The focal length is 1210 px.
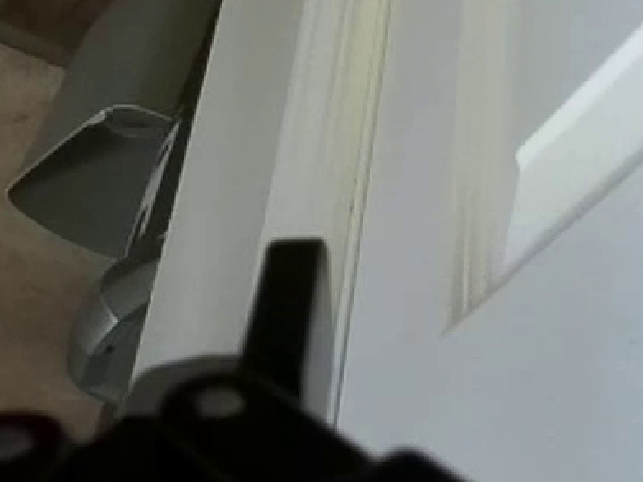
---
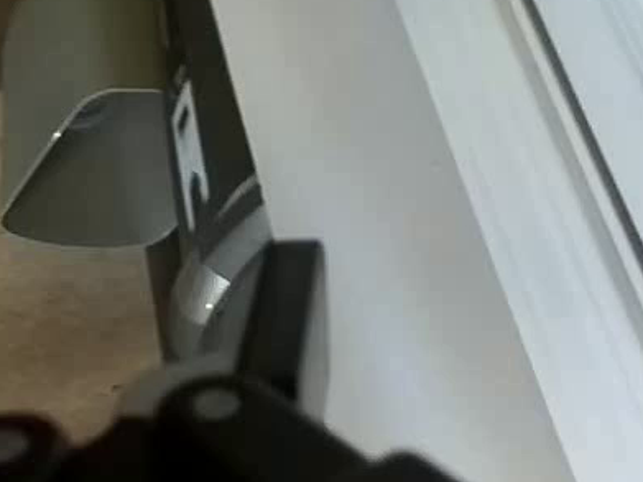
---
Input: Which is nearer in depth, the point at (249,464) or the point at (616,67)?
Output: point at (249,464)
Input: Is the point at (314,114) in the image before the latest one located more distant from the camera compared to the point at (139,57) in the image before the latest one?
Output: nope
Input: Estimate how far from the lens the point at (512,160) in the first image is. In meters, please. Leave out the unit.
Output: 0.384
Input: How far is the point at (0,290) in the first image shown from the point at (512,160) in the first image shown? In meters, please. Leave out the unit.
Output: 1.811
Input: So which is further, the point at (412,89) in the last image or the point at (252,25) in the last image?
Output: point at (252,25) in the last image
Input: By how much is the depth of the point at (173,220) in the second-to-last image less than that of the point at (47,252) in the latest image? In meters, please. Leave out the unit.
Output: 1.102
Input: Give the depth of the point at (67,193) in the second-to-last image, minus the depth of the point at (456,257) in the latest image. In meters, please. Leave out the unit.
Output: 0.759
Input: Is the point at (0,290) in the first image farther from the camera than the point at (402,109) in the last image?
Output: yep
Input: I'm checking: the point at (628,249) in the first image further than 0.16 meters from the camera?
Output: yep
